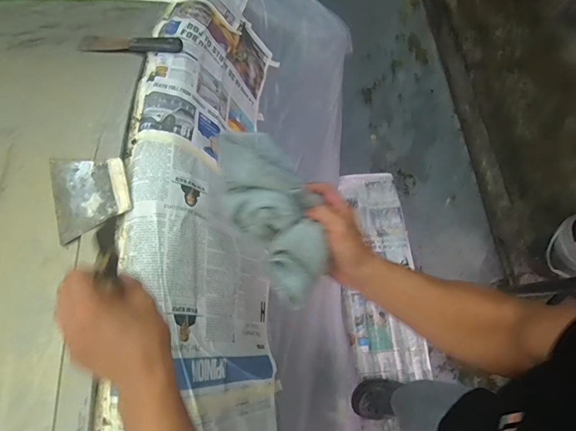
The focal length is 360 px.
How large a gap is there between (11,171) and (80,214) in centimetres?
13.9

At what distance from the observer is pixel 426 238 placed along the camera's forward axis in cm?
220.5

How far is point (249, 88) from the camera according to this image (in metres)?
0.876

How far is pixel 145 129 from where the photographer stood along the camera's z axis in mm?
580

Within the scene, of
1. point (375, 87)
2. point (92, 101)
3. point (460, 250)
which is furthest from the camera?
point (375, 87)

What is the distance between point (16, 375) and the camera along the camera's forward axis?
0.433 metres

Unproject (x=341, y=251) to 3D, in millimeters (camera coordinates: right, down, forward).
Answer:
(65, 44, 438)

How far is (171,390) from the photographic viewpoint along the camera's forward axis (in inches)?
12.42

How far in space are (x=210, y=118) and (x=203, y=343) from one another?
402 millimetres

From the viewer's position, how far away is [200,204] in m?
0.573

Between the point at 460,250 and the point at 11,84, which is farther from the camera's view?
the point at 460,250

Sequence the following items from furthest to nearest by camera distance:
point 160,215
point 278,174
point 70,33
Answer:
point 70,33 > point 160,215 > point 278,174

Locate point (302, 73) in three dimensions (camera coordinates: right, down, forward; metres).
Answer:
(0.043, -0.416, 1.048)

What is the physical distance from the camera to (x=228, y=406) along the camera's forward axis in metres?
0.513

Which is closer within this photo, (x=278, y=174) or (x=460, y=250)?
(x=278, y=174)

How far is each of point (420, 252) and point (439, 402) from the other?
1.581 meters

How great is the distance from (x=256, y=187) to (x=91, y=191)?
0.848ft

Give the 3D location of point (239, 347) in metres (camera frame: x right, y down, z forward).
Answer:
(-0.076, 0.208, 0.563)

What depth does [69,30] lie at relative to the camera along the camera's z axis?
70.6cm

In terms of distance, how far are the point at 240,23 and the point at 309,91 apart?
0.914 ft

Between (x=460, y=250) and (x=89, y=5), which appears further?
(x=460, y=250)

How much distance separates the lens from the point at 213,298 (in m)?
0.541

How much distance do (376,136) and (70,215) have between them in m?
2.108
